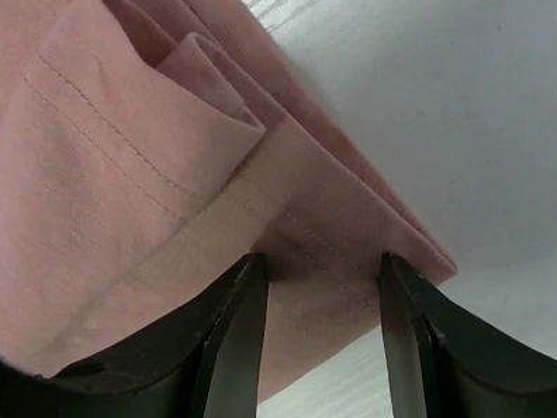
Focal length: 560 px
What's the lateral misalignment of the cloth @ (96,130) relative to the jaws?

left by 0.055 m

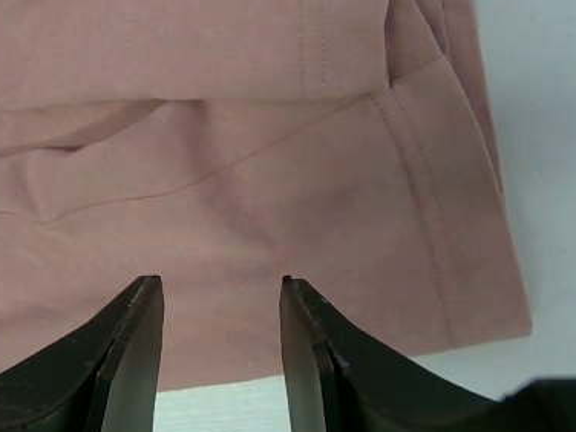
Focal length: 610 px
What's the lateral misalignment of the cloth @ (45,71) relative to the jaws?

left by 0.062 m

